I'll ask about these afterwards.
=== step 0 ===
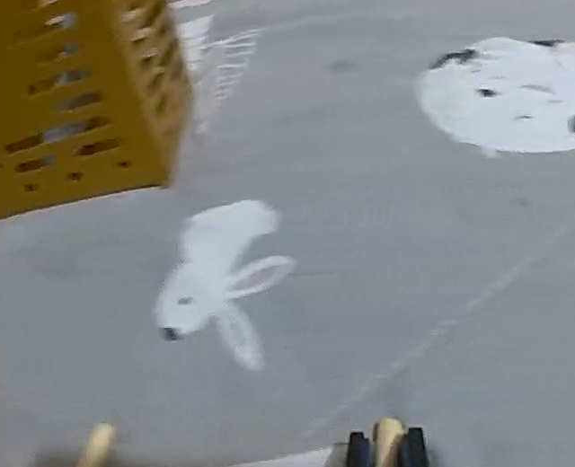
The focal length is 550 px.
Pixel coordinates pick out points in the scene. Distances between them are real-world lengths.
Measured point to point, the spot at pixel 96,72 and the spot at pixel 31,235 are 0.071 m apart.
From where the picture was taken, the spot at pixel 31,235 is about 0.209 m away.
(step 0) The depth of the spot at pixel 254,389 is 0.142 m.
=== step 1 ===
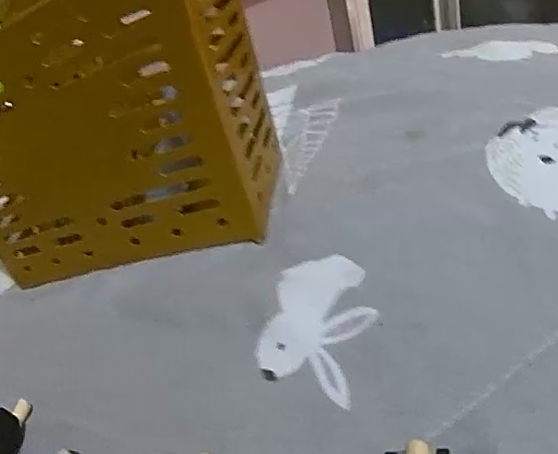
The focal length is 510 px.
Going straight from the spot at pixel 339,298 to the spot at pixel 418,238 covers 0.041 m.
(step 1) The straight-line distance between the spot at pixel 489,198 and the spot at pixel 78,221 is 0.186 m.
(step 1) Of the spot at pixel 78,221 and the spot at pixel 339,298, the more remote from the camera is the spot at pixel 78,221.
